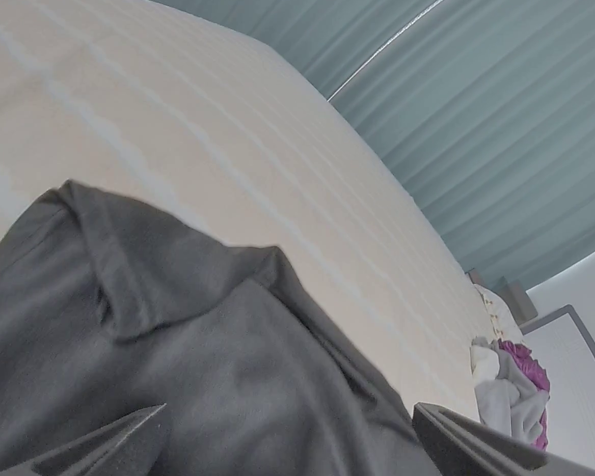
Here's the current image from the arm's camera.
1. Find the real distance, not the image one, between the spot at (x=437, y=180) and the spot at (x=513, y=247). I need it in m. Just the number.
0.67
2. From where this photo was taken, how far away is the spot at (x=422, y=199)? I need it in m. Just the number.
1.43
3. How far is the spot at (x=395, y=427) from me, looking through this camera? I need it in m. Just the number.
0.16
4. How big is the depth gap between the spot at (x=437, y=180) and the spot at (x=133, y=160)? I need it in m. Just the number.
1.20
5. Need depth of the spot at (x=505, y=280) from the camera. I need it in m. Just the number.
1.50
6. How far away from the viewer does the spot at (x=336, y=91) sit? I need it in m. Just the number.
1.30
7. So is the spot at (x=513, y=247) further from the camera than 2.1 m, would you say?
No
